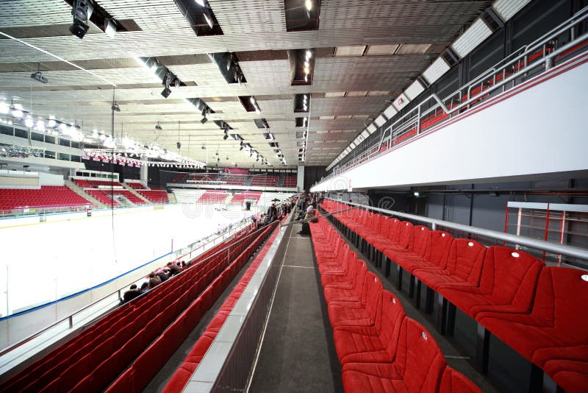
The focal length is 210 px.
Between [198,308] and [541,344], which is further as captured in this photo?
[198,308]

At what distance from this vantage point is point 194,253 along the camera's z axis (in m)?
7.38

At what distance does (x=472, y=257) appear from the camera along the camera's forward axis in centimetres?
179

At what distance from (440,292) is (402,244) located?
4.46 ft

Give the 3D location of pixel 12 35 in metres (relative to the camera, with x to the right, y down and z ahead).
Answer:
(-5.03, -2.87, 3.74)

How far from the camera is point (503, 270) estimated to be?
1499 millimetres

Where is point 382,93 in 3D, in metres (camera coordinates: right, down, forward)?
(2.56, -2.96, 6.05)

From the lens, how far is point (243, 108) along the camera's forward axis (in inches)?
270

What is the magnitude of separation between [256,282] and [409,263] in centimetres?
159

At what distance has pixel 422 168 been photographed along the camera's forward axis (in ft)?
9.42

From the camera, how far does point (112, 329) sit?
266cm

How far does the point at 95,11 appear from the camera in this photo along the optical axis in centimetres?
320

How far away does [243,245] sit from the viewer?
6.08m

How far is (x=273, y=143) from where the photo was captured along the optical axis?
12055 mm

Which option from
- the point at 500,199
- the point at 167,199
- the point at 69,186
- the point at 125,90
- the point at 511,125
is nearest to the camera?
the point at 511,125

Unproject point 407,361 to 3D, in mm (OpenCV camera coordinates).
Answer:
(590, 858, 1088)

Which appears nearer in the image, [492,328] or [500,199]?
[492,328]

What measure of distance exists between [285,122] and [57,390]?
323 inches

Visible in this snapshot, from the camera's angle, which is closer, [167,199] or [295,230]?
[295,230]

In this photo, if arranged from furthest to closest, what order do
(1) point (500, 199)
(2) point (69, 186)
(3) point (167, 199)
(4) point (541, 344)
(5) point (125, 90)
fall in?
1. (3) point (167, 199)
2. (2) point (69, 186)
3. (5) point (125, 90)
4. (1) point (500, 199)
5. (4) point (541, 344)

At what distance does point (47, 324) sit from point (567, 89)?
23.4ft

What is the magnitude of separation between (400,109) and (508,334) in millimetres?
6711

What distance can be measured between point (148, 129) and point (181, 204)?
1707cm
